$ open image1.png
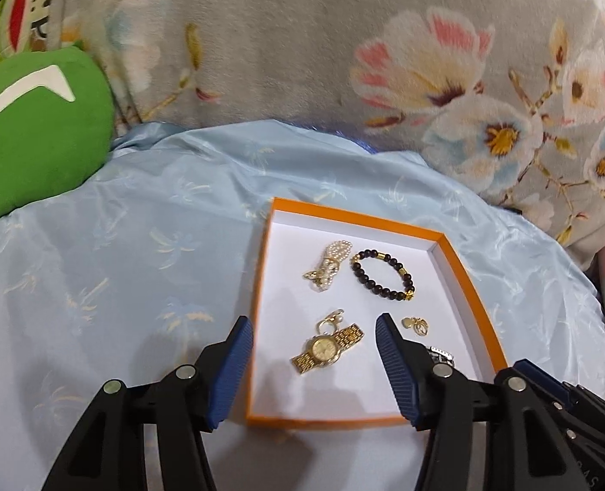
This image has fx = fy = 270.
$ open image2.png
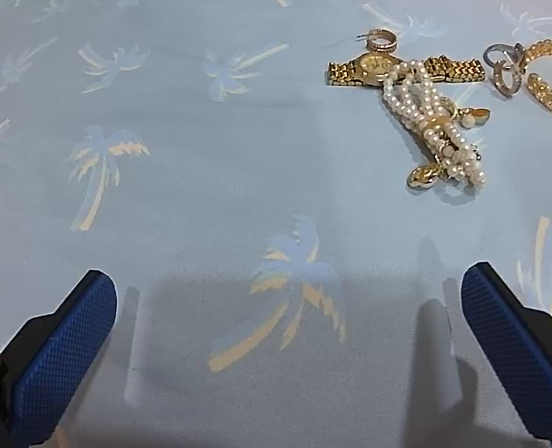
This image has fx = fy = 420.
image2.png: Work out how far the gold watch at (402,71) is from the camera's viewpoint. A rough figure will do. approx. 18 centimeters
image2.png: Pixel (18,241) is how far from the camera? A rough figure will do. approx. 16 centimeters
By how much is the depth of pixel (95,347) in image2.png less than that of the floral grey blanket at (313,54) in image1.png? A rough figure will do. 17 centimeters
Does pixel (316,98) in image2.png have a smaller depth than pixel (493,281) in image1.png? yes
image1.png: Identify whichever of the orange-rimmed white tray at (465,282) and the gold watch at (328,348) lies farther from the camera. the orange-rimmed white tray
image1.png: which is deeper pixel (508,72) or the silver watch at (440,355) pixel (508,72)
